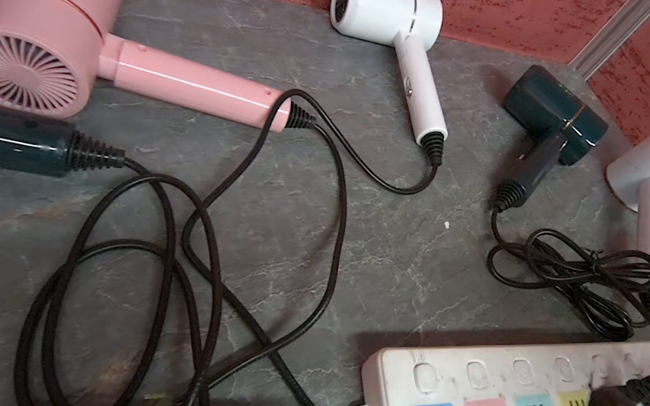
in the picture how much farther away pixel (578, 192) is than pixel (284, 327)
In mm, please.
Approximately 210 millimetres.
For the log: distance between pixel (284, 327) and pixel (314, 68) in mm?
Approximately 252 millimetres.
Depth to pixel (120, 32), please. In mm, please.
Approximately 365 millimetres.
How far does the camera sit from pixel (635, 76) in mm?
Approximately 662 millimetres.
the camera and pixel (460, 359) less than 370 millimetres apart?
Yes.
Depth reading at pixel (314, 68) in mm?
Approximately 431 millimetres.
